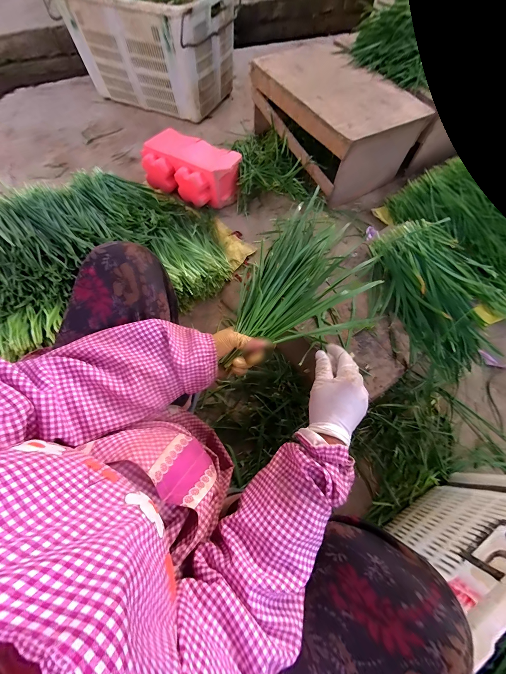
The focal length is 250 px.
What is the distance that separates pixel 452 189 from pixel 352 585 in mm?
1169

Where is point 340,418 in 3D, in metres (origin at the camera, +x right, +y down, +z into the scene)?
(0.100, 0.094, 0.292)

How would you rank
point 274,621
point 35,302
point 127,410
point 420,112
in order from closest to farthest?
1. point 274,621
2. point 127,410
3. point 35,302
4. point 420,112

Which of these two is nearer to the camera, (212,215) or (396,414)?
(396,414)

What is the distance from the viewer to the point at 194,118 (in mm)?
1236

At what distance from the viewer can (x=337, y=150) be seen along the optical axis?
2.711ft

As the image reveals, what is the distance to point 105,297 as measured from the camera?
1.124 feet

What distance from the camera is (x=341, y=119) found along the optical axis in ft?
2.682

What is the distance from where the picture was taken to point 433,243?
59.7 centimetres

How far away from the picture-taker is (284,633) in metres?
0.243

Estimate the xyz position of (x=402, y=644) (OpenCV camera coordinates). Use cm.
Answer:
(13.5, 27.7, 22.8)

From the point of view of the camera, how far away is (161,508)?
280mm

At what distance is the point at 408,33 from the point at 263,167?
68.2cm

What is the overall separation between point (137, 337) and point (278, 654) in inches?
13.86

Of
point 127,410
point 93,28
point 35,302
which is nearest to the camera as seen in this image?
point 127,410

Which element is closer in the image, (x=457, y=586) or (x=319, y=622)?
(x=319, y=622)

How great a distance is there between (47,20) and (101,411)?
2.466 metres

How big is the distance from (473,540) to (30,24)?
2.928 meters

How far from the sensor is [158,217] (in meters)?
0.791

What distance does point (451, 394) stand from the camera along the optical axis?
0.727 meters

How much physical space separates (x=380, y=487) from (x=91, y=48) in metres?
2.086

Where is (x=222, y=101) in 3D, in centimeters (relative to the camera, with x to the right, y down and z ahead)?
(-15.8, -121.4, 130.3)

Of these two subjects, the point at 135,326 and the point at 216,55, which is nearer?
the point at 135,326
